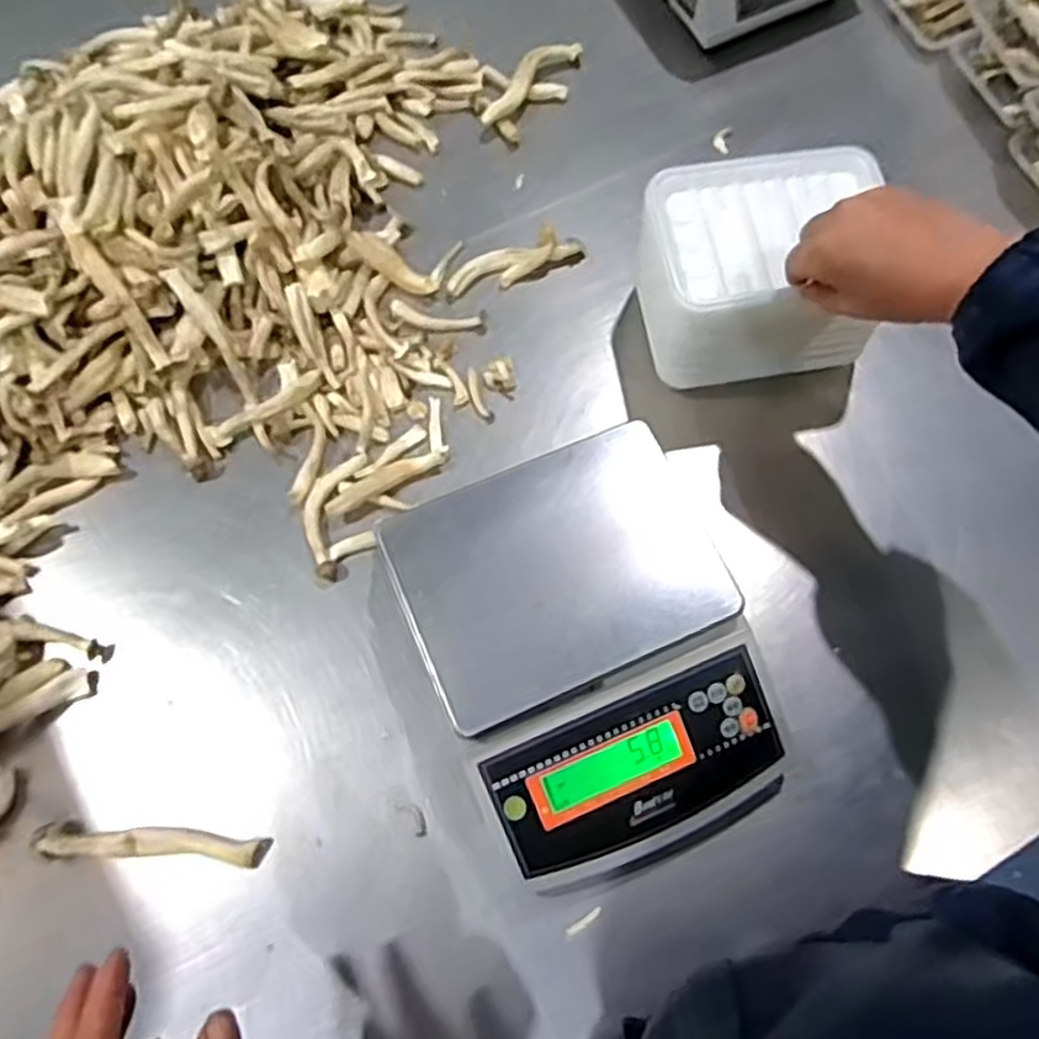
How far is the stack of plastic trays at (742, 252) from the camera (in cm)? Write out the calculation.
Edge pixels: (644, 327), (873, 327)
Physical span ≈ 16.5 cm
Apparent span = 873 − 644 = 229 px
Focal length ≈ 820 px
Depth = focal length × physical span / apparent span = 820 × 16.5 / 229 = 59.1 cm
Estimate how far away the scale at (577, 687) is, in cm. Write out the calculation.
Edge pixels: (493, 476), (648, 861)
Physical span ≈ 25.6 cm
Apparent span = √((648 − 493)² + (861 − 476)²) = 415 px
Depth = focal length × physical span / apparent span = 820 × 25.6 / 415 = 50.6 cm
